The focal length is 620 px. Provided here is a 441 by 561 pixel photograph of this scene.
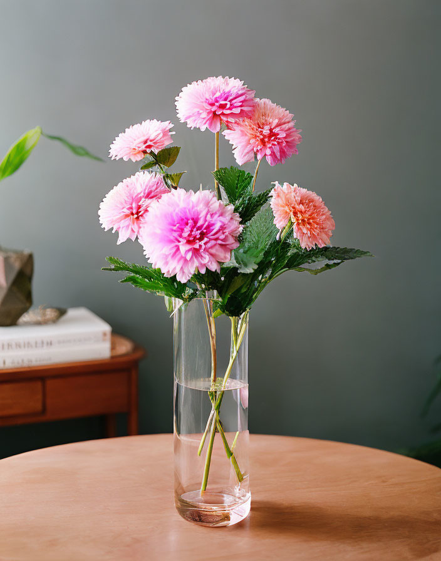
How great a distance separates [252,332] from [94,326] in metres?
0.58

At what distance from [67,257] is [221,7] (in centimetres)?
83

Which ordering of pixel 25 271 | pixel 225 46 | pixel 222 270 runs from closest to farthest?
pixel 222 270, pixel 25 271, pixel 225 46

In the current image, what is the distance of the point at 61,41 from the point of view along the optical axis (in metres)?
1.62

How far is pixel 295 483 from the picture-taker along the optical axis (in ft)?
2.98

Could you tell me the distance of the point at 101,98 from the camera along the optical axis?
65.9 inches

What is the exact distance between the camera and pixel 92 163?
5.55ft

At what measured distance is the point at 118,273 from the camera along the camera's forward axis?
1750mm

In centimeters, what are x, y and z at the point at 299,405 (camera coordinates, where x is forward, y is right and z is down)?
(201, 26, 41)

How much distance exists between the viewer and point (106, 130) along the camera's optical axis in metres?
1.69

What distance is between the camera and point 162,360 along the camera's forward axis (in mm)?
1830

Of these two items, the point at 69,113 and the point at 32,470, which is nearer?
the point at 32,470

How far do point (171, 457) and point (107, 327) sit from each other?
530 millimetres

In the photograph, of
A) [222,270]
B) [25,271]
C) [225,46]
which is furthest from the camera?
[225,46]

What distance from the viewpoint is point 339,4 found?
1.88 meters

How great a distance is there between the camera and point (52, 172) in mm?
1664

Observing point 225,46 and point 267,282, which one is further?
point 225,46

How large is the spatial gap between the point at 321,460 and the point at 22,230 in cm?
105

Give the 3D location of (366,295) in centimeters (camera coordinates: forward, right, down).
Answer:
(205, 49, 5)

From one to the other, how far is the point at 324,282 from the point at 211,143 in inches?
22.9

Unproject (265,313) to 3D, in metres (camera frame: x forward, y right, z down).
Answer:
(1.92, 0.14, 0.10)

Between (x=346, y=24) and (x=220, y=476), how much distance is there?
5.20 ft

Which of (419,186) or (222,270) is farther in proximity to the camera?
(419,186)
